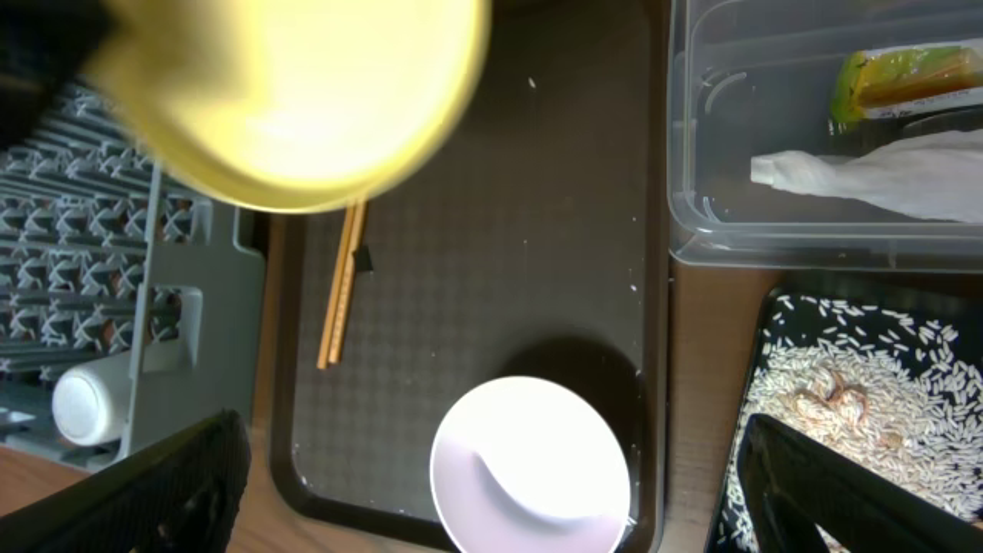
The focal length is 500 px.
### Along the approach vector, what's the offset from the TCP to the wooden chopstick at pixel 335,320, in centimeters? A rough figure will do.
27 centimeters

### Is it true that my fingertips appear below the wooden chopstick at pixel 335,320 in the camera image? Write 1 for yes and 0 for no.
1

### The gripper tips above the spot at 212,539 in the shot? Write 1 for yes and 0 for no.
1

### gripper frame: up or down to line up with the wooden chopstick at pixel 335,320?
down

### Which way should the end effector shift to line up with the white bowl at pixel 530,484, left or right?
right

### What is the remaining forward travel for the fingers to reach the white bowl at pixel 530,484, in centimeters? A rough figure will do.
17 centimeters

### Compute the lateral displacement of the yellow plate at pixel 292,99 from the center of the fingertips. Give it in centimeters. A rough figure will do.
left 9 centimeters

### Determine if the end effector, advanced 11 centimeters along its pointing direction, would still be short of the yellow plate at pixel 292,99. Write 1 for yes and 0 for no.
1

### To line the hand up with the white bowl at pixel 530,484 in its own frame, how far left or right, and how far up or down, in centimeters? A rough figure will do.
right 3 centimeters, then down 19 centimeters

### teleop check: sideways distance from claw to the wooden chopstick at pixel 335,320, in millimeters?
left 121 millimeters

